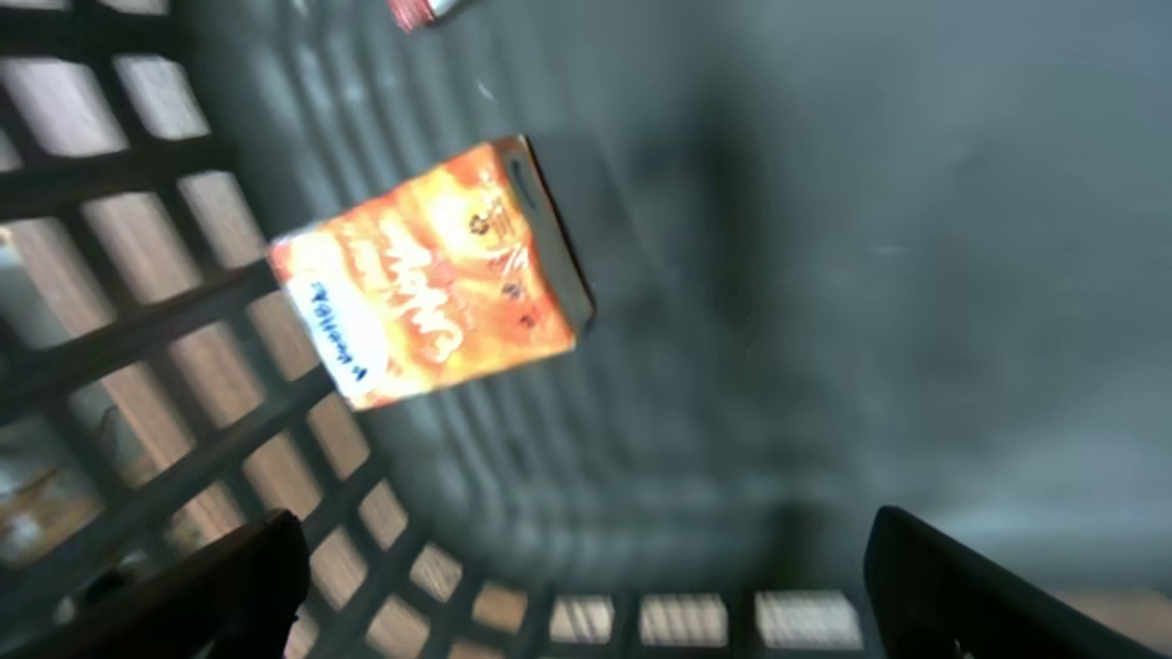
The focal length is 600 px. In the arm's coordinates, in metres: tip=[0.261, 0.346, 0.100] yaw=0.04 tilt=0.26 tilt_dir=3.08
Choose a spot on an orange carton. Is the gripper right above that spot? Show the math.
Orange carton: at (429, 280)
Going straight down, the gripper lands at: (661, 329)
Error right in the picture ≈ -0.055 m
Error up in the picture ≈ 0.019 m
Picture right, in the arm's axes = (cos(yaw), sin(yaw)) = (cos(0.04), sin(0.04)) = (0.999, 0.040)
Picture up, in the arm's axes = (-sin(yaw), cos(yaw)) = (-0.040, 0.999)
Move = error right * picture right + error up * picture up = -0.055 * (0.999, 0.040) + 0.019 * (-0.040, 0.999) = (-0.056, 0.017) m
Goal = tip + move = (0.261, 0.346) + (-0.056, 0.017) = (0.205, 0.363) m
Length of the move = sqrt((-0.056)^2 + 0.017^2) = 0.059 m
Lined up (within 0.02 m)? 0.059 >= 0.02, so no
